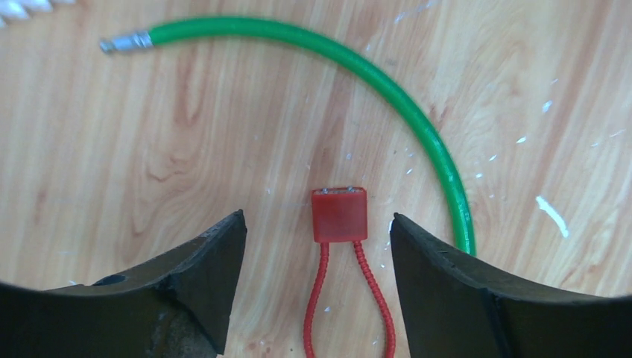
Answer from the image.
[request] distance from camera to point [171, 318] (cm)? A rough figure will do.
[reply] About 7cm.
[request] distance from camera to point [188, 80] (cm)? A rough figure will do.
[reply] About 21cm.
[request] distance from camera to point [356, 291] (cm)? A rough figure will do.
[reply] About 22cm.
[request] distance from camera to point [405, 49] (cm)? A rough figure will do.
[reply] About 20cm.
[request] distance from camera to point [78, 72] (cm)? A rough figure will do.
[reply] About 21cm.
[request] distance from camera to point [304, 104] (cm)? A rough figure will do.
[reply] About 21cm.
